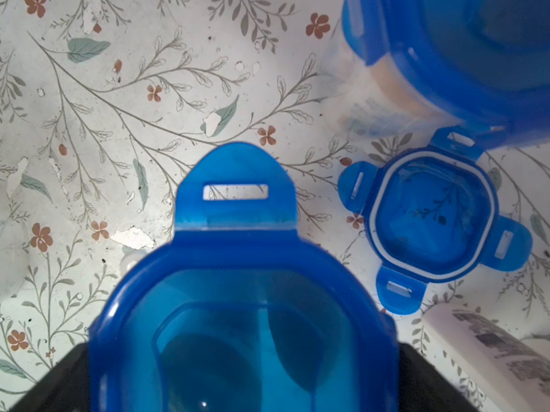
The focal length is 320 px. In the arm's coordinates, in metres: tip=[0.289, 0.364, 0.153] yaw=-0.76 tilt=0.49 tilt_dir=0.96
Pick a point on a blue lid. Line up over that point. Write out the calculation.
Blue lid: pixel (261, 400)
Spot straight below the gripper: (245, 364)
Offset right in the image: about 0.005 m
Offset up in the image: about -0.004 m
Image right, in the arm's axes = (cos(yaw), sin(yaw)) = (cos(-0.76), sin(-0.76)) = (0.725, -0.689)
Image up, in the arm's axes = (-sin(yaw), cos(yaw)) = (0.689, 0.725)
Move = offset right * image right + offset up * image up = 0.005 * (0.725, -0.689) + (-0.004) * (0.689, 0.725) = (0.001, -0.006) m
New position = tip + move = (0.289, 0.364) + (0.001, -0.006) = (0.290, 0.358) m
Distance to move = sqrt(0.001^2 + (-0.006)^2) = 0.006 m
Lined up before the move (within 0.02 m)? 0.006 < 0.02, so yes
